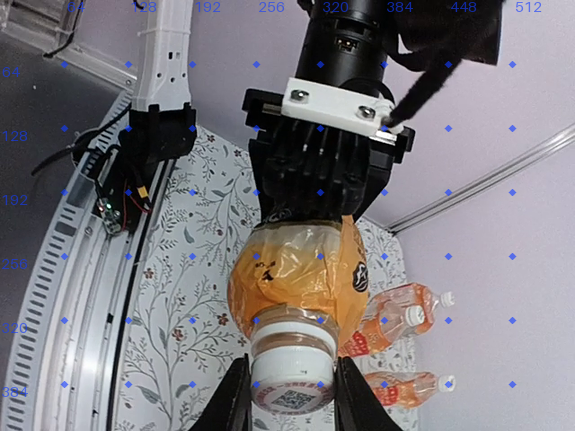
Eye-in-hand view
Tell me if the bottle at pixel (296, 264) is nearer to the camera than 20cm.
Yes

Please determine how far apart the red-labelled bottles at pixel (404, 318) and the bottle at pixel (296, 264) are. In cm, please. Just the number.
38.8

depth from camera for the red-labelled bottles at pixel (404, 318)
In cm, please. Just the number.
42.6

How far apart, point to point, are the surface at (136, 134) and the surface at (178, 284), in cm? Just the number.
21.4

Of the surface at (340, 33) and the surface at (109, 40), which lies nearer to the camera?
surface at (340, 33)

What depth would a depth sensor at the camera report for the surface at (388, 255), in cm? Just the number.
83.1

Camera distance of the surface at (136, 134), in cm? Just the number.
32.5

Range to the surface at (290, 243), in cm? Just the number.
11.3

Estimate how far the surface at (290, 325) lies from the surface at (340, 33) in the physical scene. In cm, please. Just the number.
15.7

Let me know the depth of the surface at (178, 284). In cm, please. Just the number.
41.0

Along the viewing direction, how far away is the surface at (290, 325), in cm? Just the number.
9.7

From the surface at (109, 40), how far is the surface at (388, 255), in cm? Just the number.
85.5

